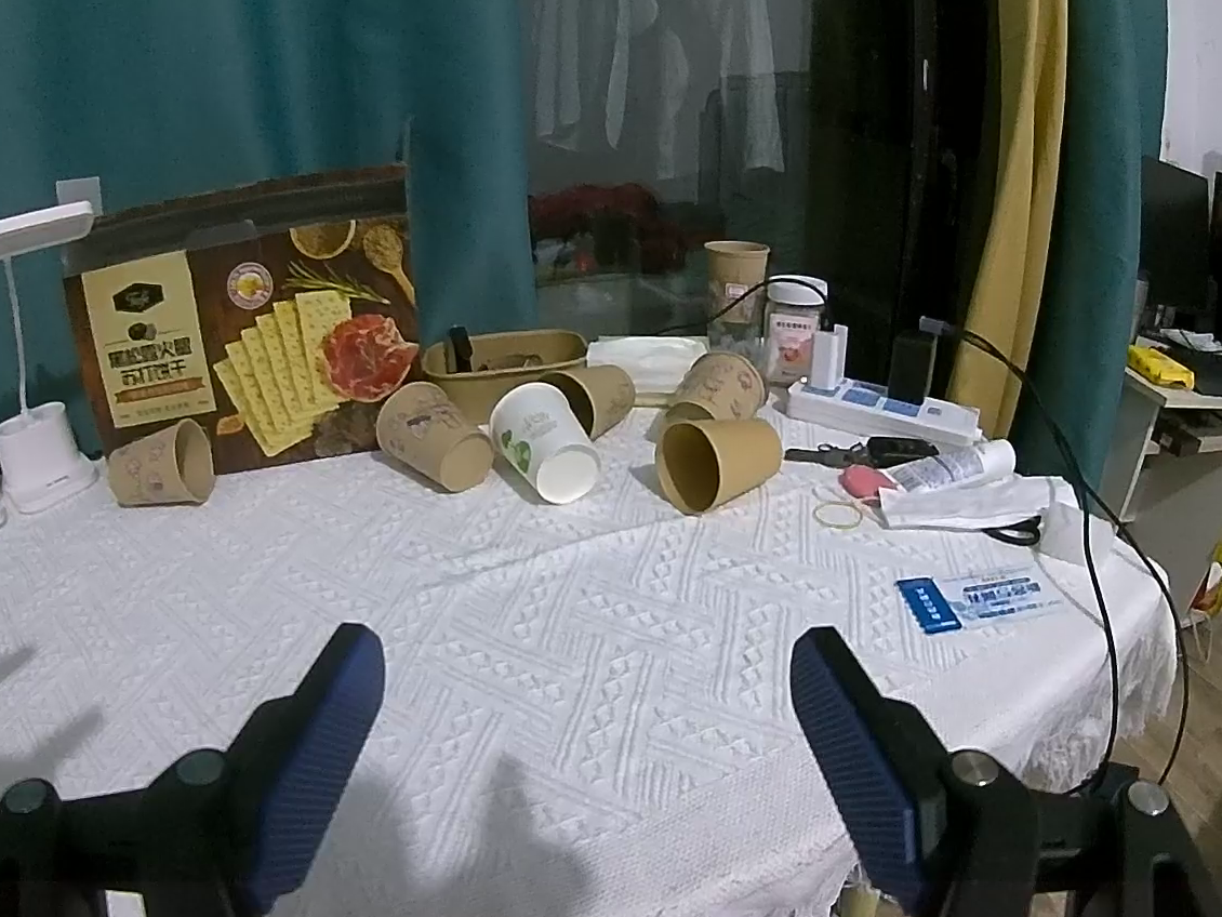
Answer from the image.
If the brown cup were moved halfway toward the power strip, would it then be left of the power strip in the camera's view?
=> Yes.
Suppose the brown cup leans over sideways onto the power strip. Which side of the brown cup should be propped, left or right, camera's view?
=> Right.
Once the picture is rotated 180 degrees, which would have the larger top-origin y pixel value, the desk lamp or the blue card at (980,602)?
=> The desk lamp.
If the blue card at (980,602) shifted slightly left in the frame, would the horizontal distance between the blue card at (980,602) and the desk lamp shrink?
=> Yes.
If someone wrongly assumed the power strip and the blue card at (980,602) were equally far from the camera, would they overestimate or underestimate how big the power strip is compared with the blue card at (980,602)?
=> Underestimate.
